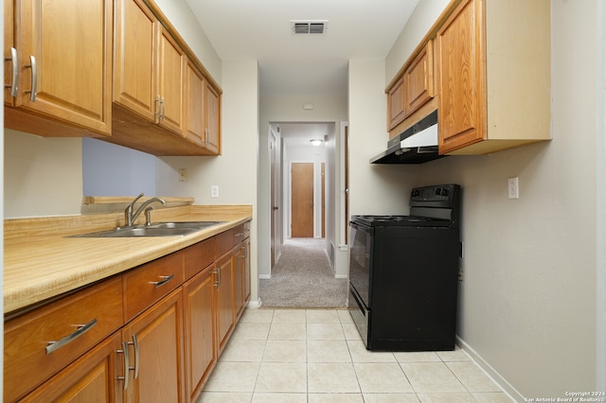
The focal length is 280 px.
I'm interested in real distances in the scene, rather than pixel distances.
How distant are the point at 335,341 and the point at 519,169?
159 centimetres

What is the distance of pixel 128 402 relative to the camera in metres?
0.82

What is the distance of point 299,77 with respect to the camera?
305 centimetres

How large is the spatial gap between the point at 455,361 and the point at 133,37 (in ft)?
8.51

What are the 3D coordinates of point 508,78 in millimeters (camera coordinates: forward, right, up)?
(1270, 929, 553)

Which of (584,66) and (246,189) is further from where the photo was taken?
(246,189)

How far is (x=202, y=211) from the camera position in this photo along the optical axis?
8.86ft

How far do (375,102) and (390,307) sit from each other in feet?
6.12

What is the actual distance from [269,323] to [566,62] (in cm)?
241

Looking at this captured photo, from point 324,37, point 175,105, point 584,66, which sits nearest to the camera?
point 584,66

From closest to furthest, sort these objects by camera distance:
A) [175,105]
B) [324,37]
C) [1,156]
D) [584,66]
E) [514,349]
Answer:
1. [1,156]
2. [584,66]
3. [514,349]
4. [175,105]
5. [324,37]

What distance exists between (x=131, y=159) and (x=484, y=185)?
256cm

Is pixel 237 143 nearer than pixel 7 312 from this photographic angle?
No

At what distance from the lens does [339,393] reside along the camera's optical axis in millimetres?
1508

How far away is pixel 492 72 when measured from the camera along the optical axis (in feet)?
4.19

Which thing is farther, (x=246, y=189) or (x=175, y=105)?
(x=246, y=189)

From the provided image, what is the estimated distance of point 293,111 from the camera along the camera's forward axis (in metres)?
3.54

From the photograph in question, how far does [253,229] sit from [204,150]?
85 centimetres

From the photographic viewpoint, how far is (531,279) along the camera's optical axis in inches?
52.6

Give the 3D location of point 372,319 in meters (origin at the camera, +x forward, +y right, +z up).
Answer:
(1.92, 0.47, -0.80)

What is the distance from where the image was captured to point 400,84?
2.39 m

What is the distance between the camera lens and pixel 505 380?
150 cm

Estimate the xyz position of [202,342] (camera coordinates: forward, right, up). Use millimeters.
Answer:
(1381, -495, -695)
